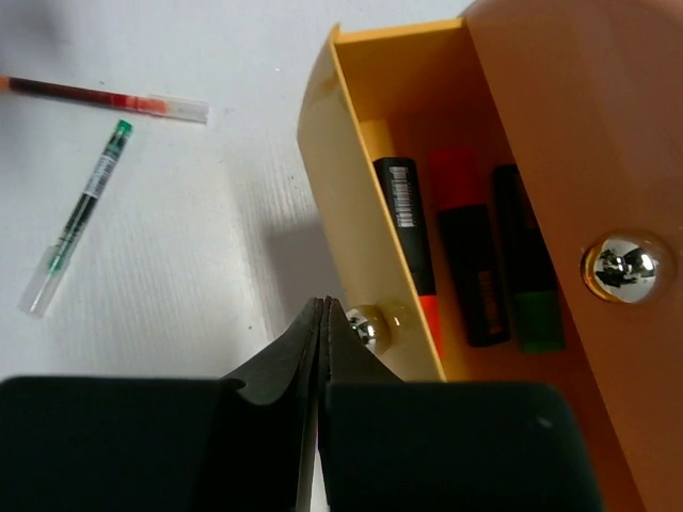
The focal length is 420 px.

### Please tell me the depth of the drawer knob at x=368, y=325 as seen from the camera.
0.166 meters

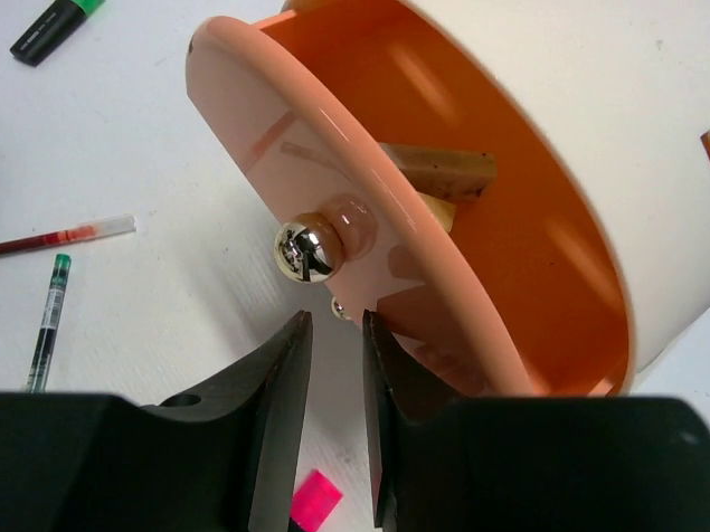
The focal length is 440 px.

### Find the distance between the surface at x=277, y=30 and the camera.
0.172 meters

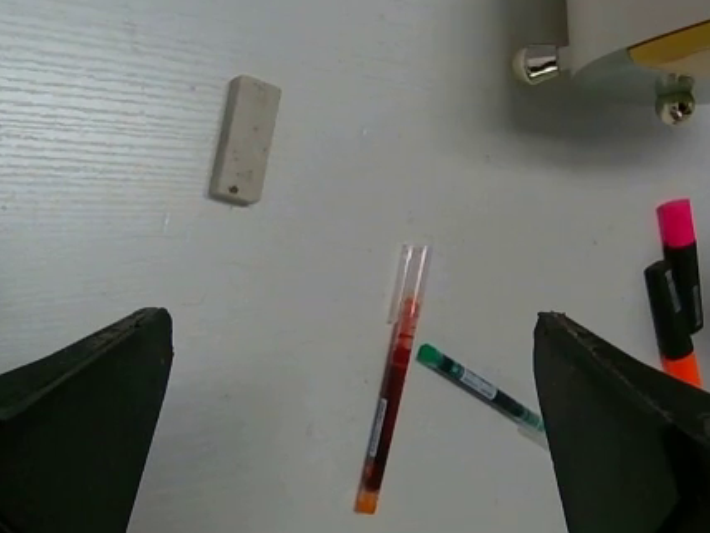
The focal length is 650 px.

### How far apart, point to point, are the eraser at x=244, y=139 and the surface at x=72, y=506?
0.205 meters

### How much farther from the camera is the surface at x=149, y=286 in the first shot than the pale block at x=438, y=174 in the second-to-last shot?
0.109 meters

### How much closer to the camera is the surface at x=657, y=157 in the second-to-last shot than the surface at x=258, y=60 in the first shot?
0.205 meters

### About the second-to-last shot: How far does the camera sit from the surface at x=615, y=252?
0.115 meters

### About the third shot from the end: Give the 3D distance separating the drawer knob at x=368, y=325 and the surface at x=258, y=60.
0.258 meters

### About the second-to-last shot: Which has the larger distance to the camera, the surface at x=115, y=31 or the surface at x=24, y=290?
the surface at x=115, y=31

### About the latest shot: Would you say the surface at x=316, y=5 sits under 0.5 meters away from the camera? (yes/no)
yes

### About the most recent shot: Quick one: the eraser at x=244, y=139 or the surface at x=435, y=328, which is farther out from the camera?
the surface at x=435, y=328

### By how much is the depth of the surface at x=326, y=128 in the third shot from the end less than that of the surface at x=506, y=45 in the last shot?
0.222 meters

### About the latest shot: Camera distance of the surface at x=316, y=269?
0.320 meters

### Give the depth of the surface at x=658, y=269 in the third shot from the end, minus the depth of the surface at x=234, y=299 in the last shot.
-0.184 meters

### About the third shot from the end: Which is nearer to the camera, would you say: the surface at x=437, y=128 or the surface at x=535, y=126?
the surface at x=535, y=126

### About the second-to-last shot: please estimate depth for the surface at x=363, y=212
0.112 meters

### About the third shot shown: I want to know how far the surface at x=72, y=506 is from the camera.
0.104 meters

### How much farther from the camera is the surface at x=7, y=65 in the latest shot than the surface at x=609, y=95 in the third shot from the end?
0.124 meters

